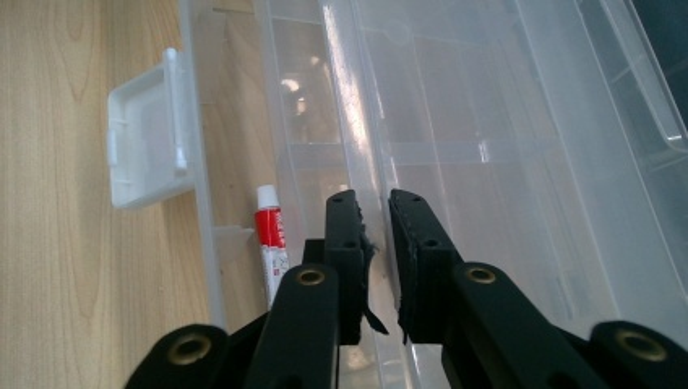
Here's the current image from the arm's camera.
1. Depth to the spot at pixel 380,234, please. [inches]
4.7 inches
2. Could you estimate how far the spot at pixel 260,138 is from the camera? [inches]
10.9 inches
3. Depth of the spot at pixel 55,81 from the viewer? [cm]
23.5 centimetres
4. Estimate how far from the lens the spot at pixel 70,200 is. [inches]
8.5 inches
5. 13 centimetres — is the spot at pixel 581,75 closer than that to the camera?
No
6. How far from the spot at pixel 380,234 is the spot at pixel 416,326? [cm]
4.2 centimetres
